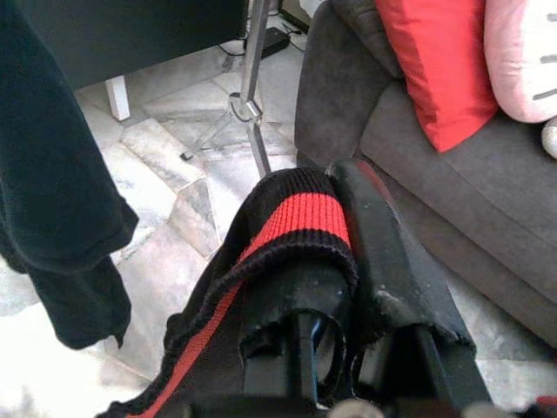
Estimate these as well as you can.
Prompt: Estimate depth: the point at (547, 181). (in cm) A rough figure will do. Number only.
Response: 58

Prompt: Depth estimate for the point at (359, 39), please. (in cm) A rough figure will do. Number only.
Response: 66

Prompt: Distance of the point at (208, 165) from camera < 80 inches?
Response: yep

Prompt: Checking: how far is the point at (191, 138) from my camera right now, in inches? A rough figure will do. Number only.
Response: 40

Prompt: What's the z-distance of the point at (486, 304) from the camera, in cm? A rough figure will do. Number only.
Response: 88

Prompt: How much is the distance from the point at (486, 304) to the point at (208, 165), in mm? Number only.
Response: 807

